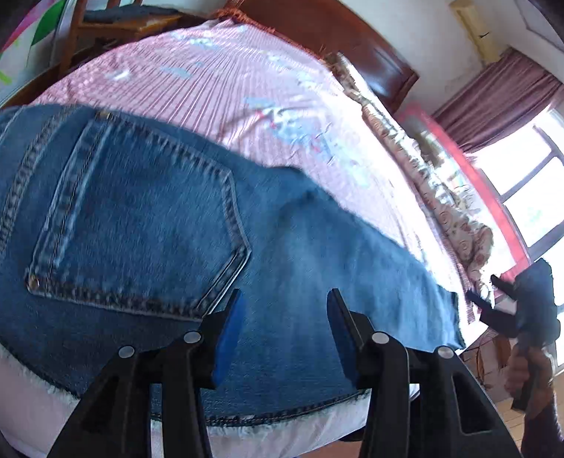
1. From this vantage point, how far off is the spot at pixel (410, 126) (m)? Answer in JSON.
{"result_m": 1.630}
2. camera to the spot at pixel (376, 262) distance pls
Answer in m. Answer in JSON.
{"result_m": 0.259}
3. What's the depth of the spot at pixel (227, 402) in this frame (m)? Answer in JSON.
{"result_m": 0.102}
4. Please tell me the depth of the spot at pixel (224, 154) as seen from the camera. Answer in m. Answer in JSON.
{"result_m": 0.180}
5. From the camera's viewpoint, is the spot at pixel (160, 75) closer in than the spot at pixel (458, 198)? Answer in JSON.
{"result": true}
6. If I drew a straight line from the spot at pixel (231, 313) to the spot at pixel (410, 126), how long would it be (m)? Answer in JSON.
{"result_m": 2.138}
